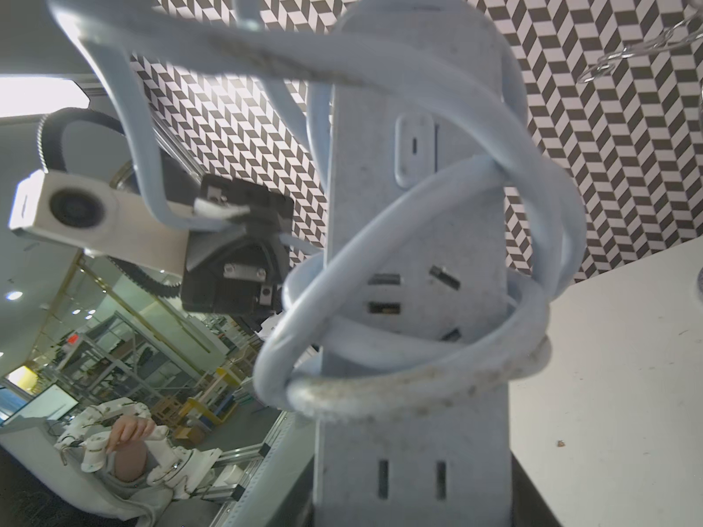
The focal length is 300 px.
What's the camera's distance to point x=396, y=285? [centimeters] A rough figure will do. 7
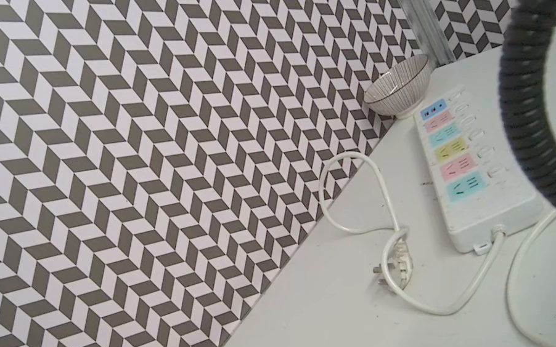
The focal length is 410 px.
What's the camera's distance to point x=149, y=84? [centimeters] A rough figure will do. 54
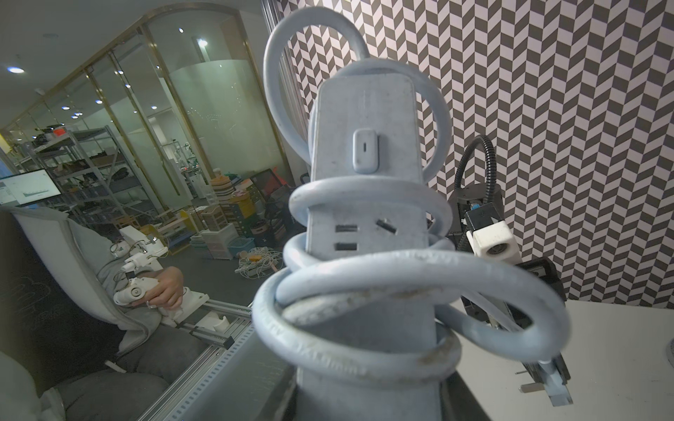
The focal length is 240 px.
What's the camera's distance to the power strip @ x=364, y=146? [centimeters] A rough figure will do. 9
